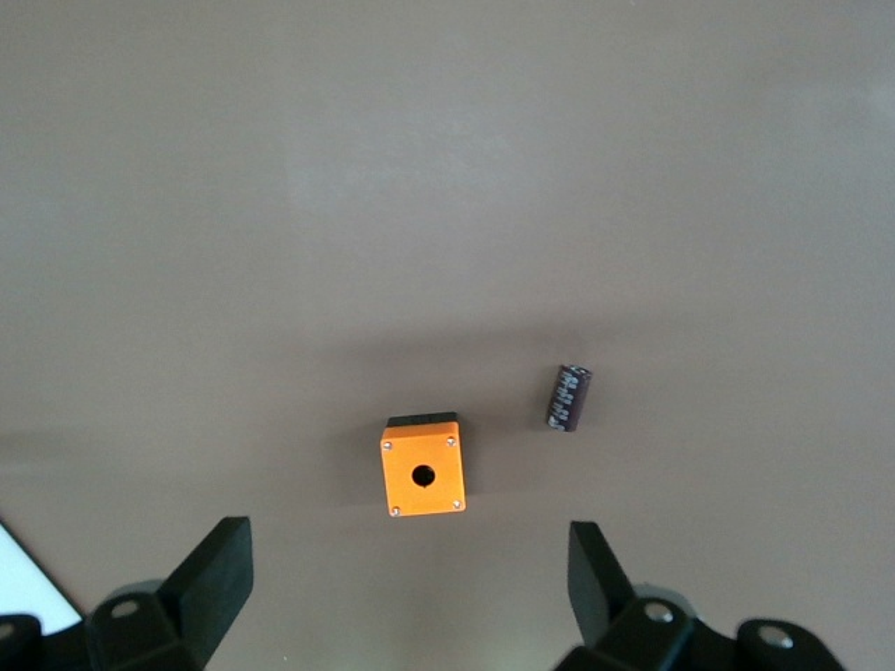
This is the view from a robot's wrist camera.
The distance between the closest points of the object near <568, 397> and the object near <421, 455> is 3.5 inches.
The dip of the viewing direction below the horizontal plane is 79°.
